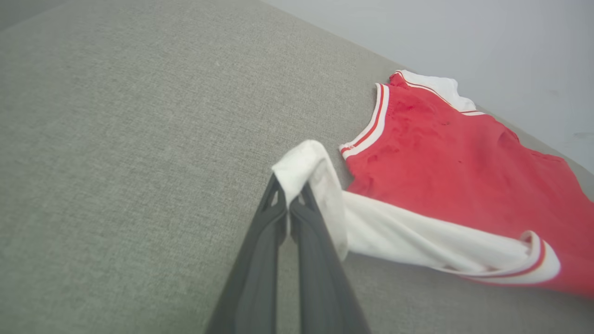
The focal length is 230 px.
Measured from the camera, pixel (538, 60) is 19.8 inches away.
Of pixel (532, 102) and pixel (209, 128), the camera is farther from pixel (532, 102).
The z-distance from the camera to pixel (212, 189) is 6.4 inches.
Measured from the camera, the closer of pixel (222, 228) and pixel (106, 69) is pixel (222, 228).
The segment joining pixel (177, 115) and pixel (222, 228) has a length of 3.9 inches.
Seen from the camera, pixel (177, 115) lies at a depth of 7.3 inches.
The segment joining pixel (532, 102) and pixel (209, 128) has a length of 31.3 inches.
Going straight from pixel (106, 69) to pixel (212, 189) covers 5.9 inches.
